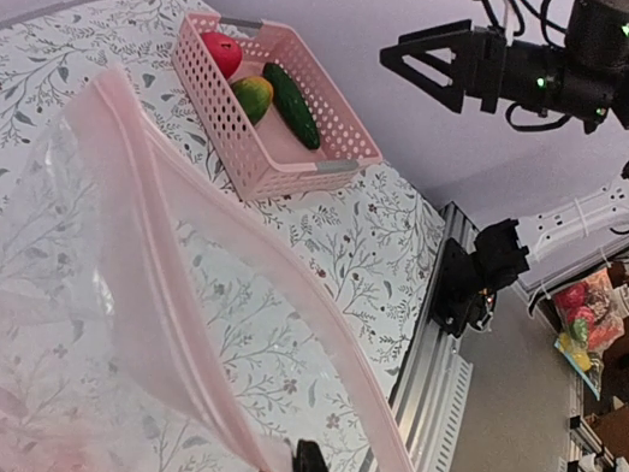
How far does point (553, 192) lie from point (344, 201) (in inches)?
17.61

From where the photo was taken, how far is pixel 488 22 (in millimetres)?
583

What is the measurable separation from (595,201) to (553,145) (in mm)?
221

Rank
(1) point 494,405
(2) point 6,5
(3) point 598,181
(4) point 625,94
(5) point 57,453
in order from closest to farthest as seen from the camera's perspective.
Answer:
(5) point 57,453 → (4) point 625,94 → (2) point 6,5 → (1) point 494,405 → (3) point 598,181

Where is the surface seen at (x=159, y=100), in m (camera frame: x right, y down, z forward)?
(-0.201, -0.179, 0.493)

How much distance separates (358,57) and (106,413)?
0.692 m

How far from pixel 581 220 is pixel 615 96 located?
0.864ft

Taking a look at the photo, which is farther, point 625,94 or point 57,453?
point 625,94

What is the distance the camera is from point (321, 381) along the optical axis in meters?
0.425

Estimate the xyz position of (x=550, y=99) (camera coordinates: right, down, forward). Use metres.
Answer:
(0.202, -0.117, 0.299)

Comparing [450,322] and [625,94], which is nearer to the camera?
[625,94]

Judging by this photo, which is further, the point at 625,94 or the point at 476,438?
the point at 476,438

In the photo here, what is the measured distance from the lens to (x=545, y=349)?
0.770m

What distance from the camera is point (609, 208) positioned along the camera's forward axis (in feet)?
1.557

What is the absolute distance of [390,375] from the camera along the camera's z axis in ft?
1.595

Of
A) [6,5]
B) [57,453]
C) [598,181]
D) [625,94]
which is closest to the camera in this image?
[57,453]

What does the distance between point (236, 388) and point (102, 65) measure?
17.25 inches

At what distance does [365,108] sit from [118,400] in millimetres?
669

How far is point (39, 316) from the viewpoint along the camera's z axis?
0.948ft

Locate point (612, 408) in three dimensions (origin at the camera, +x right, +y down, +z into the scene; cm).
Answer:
(112.8, 62.9, 116.5)

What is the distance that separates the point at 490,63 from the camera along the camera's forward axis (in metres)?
0.285

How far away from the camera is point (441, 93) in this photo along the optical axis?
0.307 m

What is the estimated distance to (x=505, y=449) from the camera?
54.3cm
